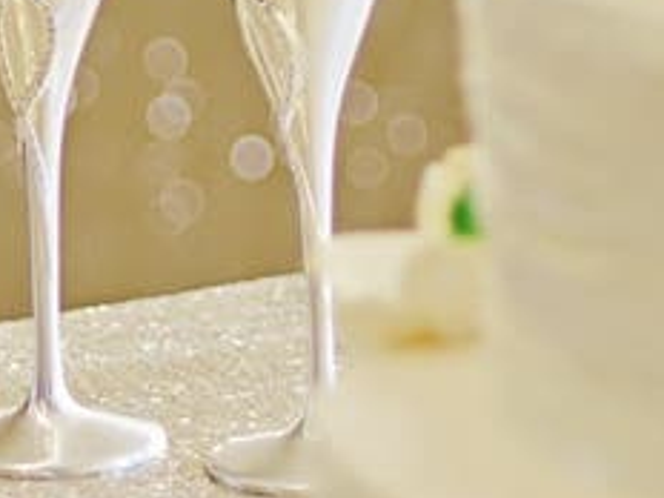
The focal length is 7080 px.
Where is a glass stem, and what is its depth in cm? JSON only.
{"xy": [47, 247], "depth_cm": 194.5}
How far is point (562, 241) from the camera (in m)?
1.53
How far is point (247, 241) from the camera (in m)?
3.12
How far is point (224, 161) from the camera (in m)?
3.12
